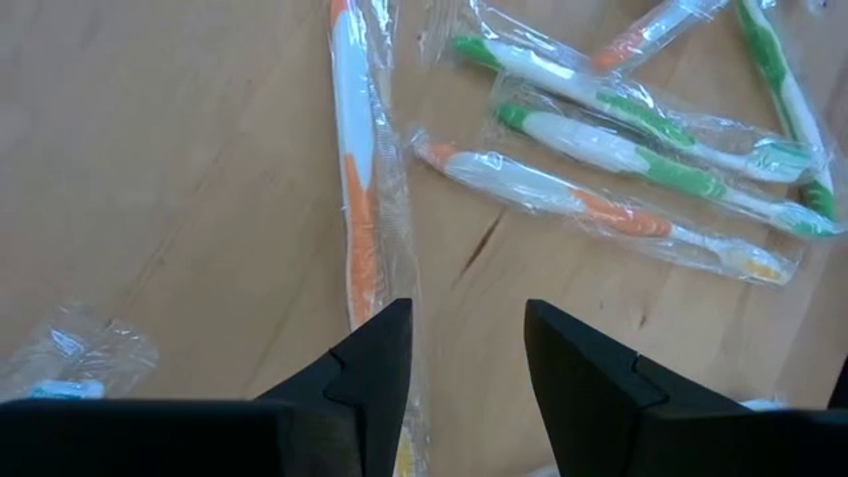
The horizontal offset in the image from the tool tip to the toothbrush at pixel x=775, y=163 is 6.2 in to the right.
The TCP, moving up or down in the tool frame to center on the toothbrush at pixel x=775, y=163, needs to go 0.8 in up.
The forward offset of the toothbrush at pixel x=775, y=163 from the gripper's fingertips along the approach axis is 4.4 in.
